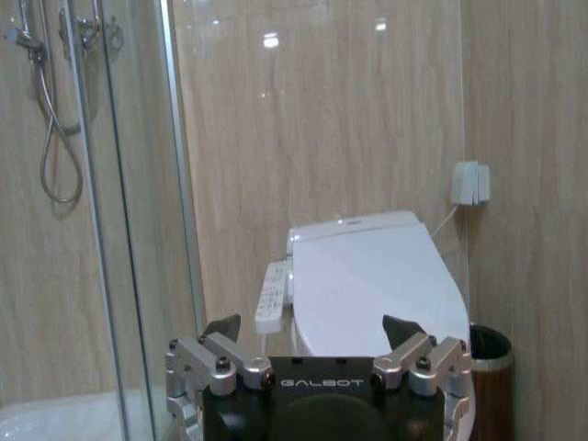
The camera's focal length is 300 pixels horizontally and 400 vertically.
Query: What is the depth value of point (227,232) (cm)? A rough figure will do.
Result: ~124 cm
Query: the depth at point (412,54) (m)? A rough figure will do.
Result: ~1.19 m
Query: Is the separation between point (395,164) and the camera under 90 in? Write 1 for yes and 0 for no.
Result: 1
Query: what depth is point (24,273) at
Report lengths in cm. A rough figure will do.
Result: ~126 cm
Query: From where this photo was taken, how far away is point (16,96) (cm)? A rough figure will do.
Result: ~121 cm
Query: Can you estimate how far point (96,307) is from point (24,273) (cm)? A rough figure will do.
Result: ~32 cm
